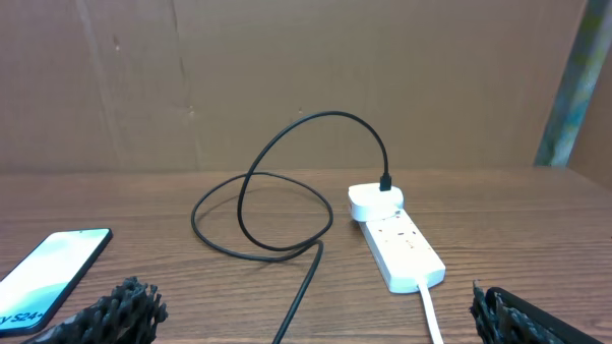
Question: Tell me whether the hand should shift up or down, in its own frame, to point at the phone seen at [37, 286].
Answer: Down

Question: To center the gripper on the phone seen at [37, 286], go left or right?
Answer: Left

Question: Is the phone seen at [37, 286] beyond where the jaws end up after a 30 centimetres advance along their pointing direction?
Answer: No

